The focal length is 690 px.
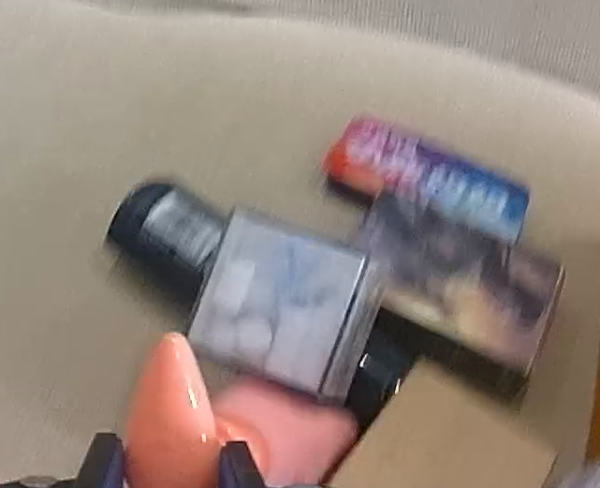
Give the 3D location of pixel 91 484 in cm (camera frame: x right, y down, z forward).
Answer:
(-3.1, 3.7, 10.0)

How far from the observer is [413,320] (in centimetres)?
24.2

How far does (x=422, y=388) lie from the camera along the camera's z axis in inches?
8.61

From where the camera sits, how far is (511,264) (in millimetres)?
260

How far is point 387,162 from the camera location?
31.9cm

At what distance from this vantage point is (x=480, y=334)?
23.9cm

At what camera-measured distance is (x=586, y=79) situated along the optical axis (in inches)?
15.43

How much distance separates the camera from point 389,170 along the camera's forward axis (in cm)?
31.5

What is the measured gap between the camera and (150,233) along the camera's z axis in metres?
0.277

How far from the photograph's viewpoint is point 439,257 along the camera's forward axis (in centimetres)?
26.0
